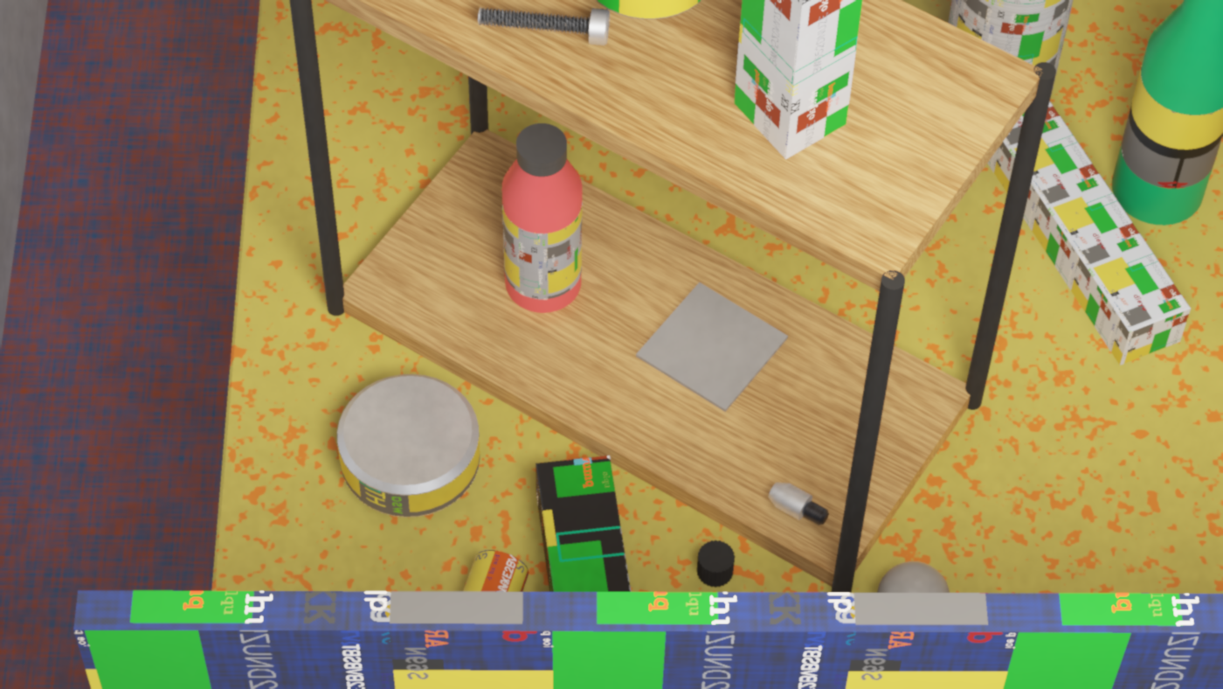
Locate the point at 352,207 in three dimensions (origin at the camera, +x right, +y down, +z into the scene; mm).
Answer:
(-167, -88, 1861)

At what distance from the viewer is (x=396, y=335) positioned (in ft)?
5.90

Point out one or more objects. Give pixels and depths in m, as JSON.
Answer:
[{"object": "can", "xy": [409, 445], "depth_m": 1.722}, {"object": "plug", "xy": [797, 503], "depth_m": 1.708}]

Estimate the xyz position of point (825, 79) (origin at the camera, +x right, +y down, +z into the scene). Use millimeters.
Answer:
(107, -133, 1444)

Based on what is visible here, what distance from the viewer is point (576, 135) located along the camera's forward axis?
1896 mm

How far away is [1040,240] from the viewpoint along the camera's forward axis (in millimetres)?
1849

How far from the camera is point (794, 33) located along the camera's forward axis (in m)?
1.40

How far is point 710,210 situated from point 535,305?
0.478 ft

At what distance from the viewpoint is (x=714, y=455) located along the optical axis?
1.74m

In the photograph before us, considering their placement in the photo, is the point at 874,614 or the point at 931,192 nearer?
the point at 874,614

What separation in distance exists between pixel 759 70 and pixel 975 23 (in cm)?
41.9

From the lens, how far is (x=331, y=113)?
1.90 metres

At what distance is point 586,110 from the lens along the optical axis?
1.50m

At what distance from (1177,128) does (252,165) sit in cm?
59.1

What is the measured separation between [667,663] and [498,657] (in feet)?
0.26

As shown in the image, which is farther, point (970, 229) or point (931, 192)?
point (970, 229)

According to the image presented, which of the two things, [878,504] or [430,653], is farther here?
[878,504]

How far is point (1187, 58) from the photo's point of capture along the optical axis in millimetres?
1736
